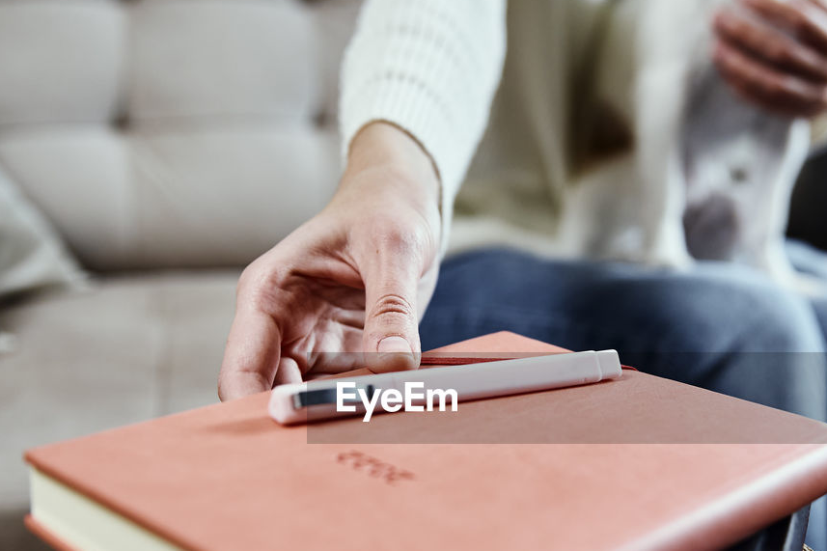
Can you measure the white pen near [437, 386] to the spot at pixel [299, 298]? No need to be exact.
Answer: 12 centimetres
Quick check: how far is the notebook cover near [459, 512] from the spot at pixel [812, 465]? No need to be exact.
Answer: 12 centimetres
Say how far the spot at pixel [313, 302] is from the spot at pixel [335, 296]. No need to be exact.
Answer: 1 centimetre
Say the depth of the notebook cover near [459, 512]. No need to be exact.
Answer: 28 centimetres
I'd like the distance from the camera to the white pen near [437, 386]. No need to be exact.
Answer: 35 centimetres
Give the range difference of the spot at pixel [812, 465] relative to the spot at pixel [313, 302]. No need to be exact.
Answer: -12 centimetres
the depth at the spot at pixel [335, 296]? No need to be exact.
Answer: 46 centimetres
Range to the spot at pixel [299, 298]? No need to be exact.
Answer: 45 centimetres
